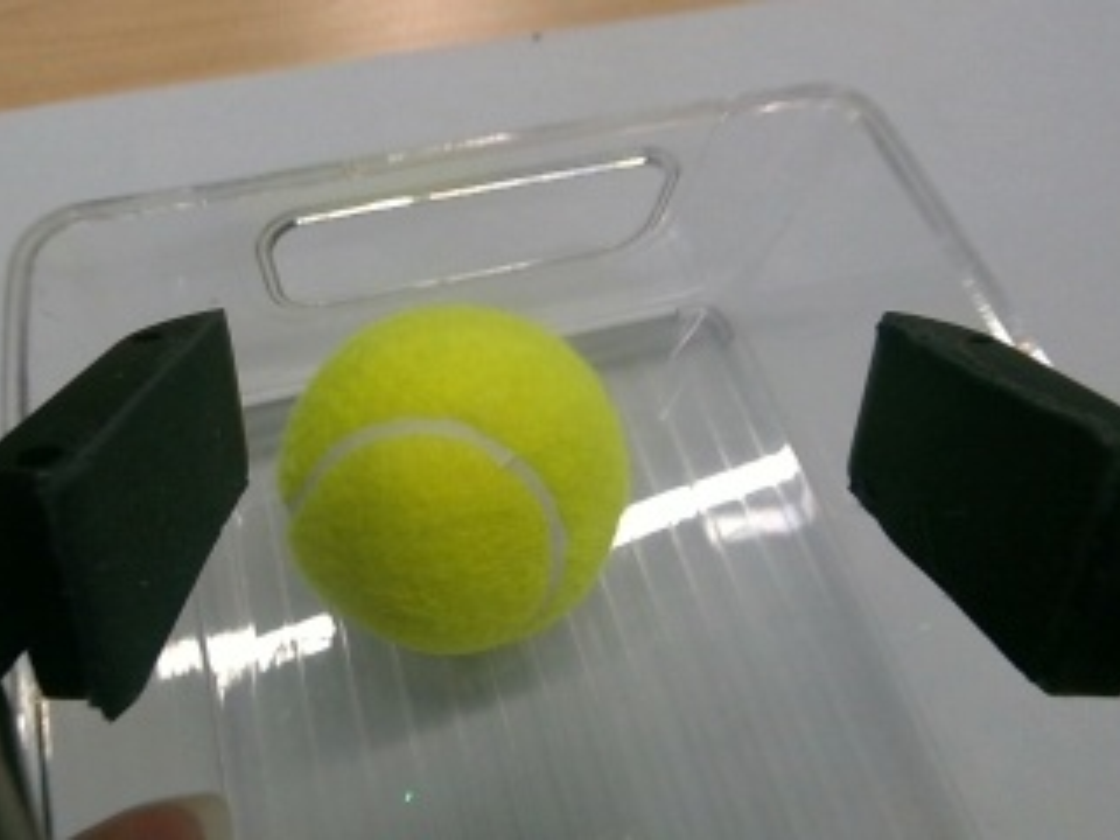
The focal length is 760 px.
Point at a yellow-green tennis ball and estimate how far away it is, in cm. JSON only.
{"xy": [453, 460], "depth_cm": 12.3}
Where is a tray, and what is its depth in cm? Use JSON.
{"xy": [708, 232], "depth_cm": 20.9}
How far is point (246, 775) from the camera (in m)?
0.152
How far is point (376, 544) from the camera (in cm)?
12.7
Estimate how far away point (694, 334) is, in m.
0.203
